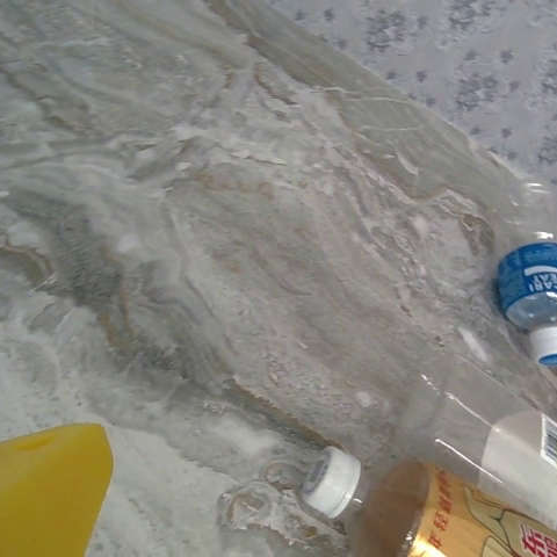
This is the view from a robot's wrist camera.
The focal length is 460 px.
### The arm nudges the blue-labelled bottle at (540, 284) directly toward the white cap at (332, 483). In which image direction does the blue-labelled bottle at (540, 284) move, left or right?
left

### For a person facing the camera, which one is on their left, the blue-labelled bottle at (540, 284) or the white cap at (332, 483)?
the blue-labelled bottle

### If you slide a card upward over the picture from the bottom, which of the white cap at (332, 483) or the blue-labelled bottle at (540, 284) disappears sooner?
the white cap

